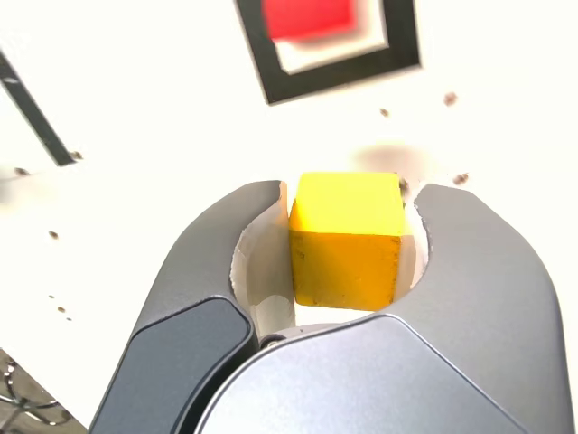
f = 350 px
Along the camera's viewing axis, the surface at (x=134, y=293) is three hundred sixty-five millimetres out.
Of the red cube @ (x=312, y=14) and the surface at (x=38, y=95), the one with the larger depth is the surface at (x=38, y=95).
The direct distance between the red cube @ (x=312, y=14) and the surface at (x=404, y=23) works out to sixty-two millimetres.
From the surface at (x=134, y=293) to the surface at (x=25, y=66) it is two hundred twenty-two millimetres.
The surface at (x=25, y=66) is at a depth of two hundred forty-seven millimetres.
The surface at (x=375, y=118) and the surface at (x=404, y=23) differ in depth, and the closer of them is the surface at (x=404, y=23).
The distance separating the surface at (x=167, y=115) and the surface at (x=375, y=118) is roughly one hundred forty-four millimetres.
Between the surface at (x=76, y=172) and the surface at (x=167, y=115), the lens is nearest to the surface at (x=167, y=115).
